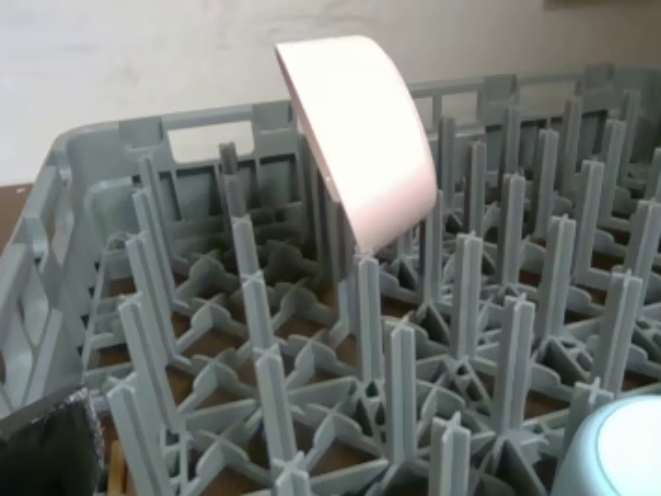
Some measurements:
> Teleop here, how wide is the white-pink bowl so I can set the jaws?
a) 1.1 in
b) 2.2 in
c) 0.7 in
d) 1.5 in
b
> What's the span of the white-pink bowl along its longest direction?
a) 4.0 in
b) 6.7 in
a
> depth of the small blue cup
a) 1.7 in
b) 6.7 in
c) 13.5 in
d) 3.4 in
b
